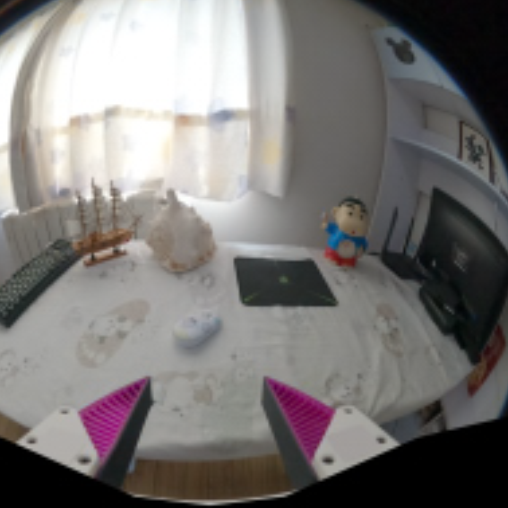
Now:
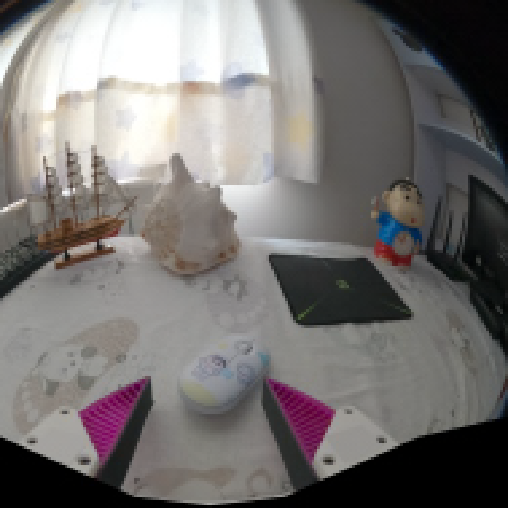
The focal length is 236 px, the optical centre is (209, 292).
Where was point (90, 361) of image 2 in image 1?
[123, 323]
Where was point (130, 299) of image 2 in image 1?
[143, 288]
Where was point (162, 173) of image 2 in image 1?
[160, 186]
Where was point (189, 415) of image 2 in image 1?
[177, 347]
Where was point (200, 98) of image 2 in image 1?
[189, 129]
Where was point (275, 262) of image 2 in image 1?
[238, 263]
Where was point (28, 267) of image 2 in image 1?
[64, 266]
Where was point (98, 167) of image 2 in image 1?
[115, 196]
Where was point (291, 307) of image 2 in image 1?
[241, 294]
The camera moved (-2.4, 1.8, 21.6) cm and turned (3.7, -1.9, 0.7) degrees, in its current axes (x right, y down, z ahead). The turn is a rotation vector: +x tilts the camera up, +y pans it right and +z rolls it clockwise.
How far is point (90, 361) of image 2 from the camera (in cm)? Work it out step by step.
Same point in image 1: (123, 323)
Lens distortion: too large to triangulate
Depth ~ 22.7 cm
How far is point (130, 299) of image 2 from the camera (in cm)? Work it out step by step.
Same point in image 1: (143, 288)
Lens distortion: small
Without the rotation = (143, 288) rotated by (-3.7, 1.9, -0.7) degrees = (151, 304)
Parallax in x = 151 - 130 = 21 px
Pixels from centre = 151 - 209 = -58 px
Depth = (focal length * move right - pixels from centre * move ahead) / parallax = (236 * (-2.4) - (-58) * 21.6) / 21 = (-566.4 - (-1252.8)) / 21 = 686.4 / 21 = 32.7 cm
